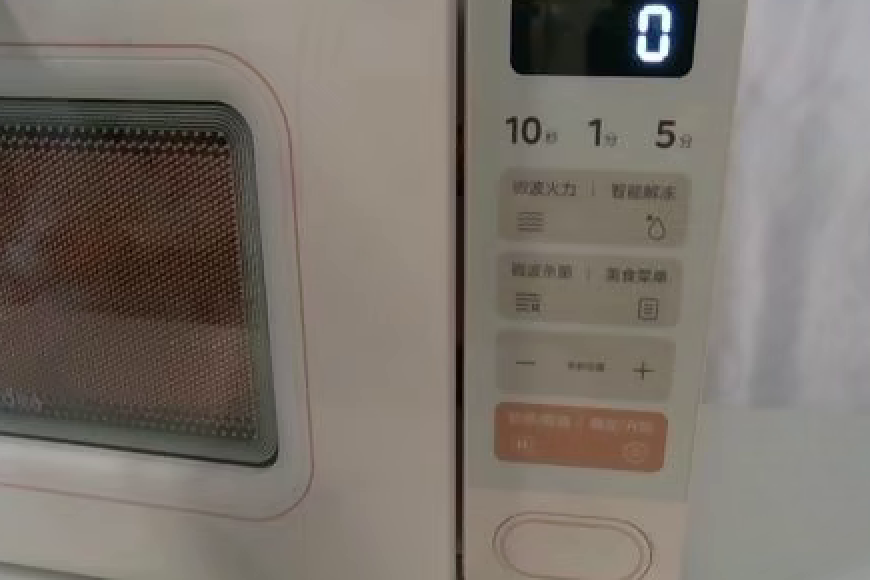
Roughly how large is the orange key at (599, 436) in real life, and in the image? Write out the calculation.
Actual span: about 5.9 cm
Edge pixels: (495, 430), (665, 441)
Apparent span = sqrt((665 - 495)^2 + (441 - 430)^2) = 170 px
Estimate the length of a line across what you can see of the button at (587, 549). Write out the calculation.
Actual span: about 5.8 cm
Edge pixels: (494, 542), (651, 555)
Apparent span = sqrt((651 - 494)^2 + (555 - 542)^2) = 158 px
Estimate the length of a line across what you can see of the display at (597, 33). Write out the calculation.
Actual span: about 5.3 cm
Edge pixels: (511, 33), (695, 33)
Apparent span = 695 - 511 = 184 px
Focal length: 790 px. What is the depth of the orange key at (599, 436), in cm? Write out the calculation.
Distance from the camera = focal length * actual span / apparent span = 790 * 5.9 / 170 = 27.4 cm
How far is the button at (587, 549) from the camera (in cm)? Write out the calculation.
Distance from the camera = focal length * actual span / apparent span = 790 * 5.8 / 158 = 29.0 cm
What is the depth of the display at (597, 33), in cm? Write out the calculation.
Distance from the camera = focal length * actual span / apparent span = 790 * 5.3 / 184 = 22.8 cm
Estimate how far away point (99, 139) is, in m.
0.259
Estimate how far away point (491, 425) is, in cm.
27.7
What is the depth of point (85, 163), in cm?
26.4
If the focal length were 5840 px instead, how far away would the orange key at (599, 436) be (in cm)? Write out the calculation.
Distance from the camera = focal length * actual span / apparent span = 5840 * 5.9 / 170 = 202.7 cm
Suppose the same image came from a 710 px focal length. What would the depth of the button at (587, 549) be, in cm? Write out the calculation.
Distance from the camera = focal length * actual span / apparent span = 710 * 5.8 / 158 = 26.1 cm
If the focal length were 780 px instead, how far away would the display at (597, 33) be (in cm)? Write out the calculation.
Distance from the camera = focal length * actual span / apparent span = 780 * 5.3 / 184 = 22.5 cm
